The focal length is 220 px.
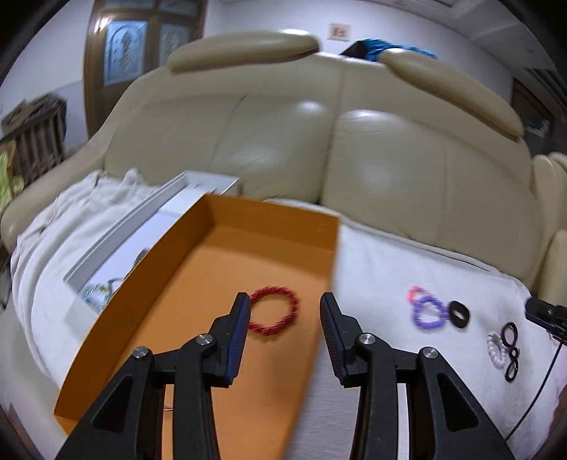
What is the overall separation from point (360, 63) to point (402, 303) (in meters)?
0.61

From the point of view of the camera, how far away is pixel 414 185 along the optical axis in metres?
0.35

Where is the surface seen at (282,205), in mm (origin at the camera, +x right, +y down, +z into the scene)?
(-2, -49, 285)

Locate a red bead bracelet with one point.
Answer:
(274,310)

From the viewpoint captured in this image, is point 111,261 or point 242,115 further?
point 242,115

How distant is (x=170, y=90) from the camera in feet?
1.75

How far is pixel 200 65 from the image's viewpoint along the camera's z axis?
1.601 feet

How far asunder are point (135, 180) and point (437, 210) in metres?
0.68

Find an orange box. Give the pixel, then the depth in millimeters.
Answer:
[227,244], 309 millimeters

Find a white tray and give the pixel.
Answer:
(149, 219)

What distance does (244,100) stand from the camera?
45.6cm

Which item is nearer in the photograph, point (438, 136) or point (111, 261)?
point (111, 261)

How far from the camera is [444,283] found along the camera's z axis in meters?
0.28

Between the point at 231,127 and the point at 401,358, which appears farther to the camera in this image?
the point at 231,127

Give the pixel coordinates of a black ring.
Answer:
(458,313)

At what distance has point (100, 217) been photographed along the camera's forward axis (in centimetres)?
34.2

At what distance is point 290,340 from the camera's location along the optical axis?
209 mm

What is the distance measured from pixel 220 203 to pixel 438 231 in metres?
0.40

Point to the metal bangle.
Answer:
(168, 409)

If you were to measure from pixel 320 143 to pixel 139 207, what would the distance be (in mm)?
379

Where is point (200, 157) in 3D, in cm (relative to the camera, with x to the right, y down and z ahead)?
(-18.3, -19.1, 43.2)

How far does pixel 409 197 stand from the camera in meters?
0.35
